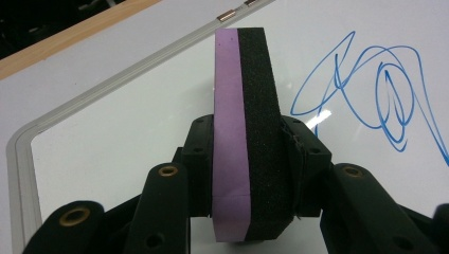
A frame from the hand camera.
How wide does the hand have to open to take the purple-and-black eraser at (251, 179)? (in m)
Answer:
0.026 m.
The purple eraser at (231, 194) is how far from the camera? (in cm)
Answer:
7.7 cm.
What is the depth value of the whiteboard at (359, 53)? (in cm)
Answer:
17.4 cm.
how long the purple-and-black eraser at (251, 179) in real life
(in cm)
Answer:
10.3 cm.
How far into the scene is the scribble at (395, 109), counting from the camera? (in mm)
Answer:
143 mm.
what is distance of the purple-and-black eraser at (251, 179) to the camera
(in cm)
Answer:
8.0 cm.
